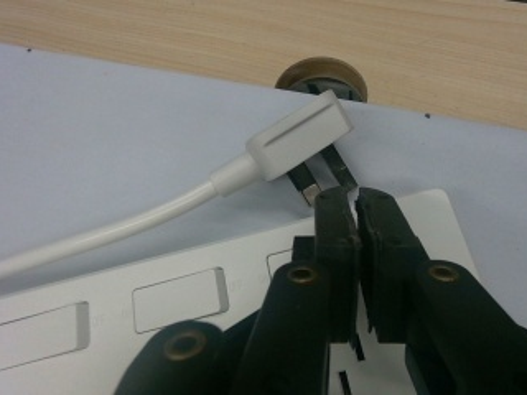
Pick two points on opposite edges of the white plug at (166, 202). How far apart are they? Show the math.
Physical size ≈ 11.8 cm
Opposite edges: (49, 263), (344, 112)
Size in pixels = √((344 − 49)² + (263 − 112)²) = 331 px
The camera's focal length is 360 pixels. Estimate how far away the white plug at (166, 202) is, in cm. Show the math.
Distance = focal length × physical size / size in pixels = 360 × 11.8 / 331 = 12.8 cm
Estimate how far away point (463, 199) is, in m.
0.142
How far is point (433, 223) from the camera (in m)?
0.116
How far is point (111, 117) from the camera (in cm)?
16.5
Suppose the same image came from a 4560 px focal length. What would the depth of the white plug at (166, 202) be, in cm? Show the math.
Distance = focal length × physical size / size in pixels = 4560 × 11.8 / 331 = 162.6 cm
